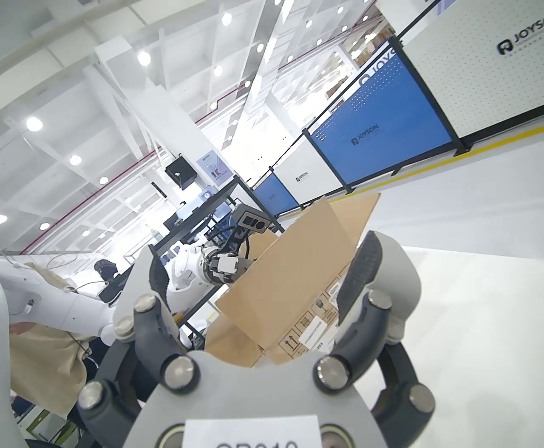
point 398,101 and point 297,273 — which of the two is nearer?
point 297,273

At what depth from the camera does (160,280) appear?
0.323ft

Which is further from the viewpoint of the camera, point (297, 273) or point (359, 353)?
point (297, 273)

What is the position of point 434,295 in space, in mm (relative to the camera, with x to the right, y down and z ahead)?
(301, 126, 349)

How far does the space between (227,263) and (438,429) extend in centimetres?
34.0

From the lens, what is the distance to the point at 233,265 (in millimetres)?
319

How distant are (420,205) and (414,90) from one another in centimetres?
110.0

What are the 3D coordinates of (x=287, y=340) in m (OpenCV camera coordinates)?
(0.034, 0.181, 0.317)

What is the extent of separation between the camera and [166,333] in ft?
0.234

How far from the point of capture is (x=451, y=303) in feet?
1.037

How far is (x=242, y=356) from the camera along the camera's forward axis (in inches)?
13.80

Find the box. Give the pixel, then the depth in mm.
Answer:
[277, 289], 314 mm

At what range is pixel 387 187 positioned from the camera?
2.484 m

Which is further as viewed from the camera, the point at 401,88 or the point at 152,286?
the point at 401,88

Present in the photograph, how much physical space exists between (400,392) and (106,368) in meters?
0.097

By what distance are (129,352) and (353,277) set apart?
0.303 ft

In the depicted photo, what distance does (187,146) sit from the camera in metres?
3.965

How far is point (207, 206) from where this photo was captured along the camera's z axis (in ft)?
3.429
